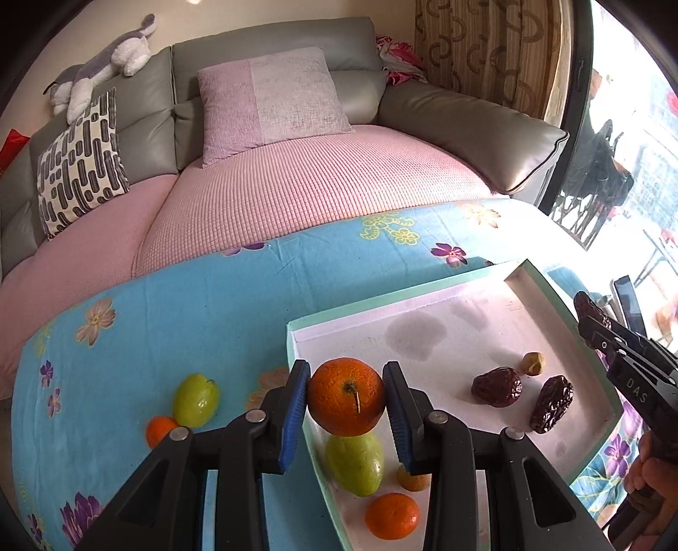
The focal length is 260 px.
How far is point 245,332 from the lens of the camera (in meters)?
0.24

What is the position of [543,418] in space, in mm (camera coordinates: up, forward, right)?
(-102, 156, 171)

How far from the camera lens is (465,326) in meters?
0.24

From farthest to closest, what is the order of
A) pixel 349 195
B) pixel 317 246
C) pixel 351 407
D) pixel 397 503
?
pixel 349 195
pixel 317 246
pixel 397 503
pixel 351 407

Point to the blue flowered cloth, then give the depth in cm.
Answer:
(190,305), 26.1 cm

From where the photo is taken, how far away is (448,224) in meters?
0.35

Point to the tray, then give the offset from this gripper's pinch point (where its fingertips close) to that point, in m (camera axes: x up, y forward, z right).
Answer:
[552,299], offset (0.034, 0.105, 0.249)

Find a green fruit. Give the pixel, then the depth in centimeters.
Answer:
[354,464], 14.0 centimeters

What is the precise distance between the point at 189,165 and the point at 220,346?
2.327ft

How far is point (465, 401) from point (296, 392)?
16.9cm

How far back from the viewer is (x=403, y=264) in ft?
0.97

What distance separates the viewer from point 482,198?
466 millimetres

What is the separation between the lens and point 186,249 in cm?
34.8

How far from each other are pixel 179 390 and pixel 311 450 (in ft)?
0.39

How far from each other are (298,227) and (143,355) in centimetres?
27.8

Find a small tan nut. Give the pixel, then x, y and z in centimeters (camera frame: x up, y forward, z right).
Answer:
(532, 363), at (-6.0, 19.0, 17.6)

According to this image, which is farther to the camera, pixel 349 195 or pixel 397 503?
pixel 349 195

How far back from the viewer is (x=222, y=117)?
0.50 metres

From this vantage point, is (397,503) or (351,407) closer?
(351,407)

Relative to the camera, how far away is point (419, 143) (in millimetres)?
563

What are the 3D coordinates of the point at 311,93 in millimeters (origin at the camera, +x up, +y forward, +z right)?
(550, 531, -86)
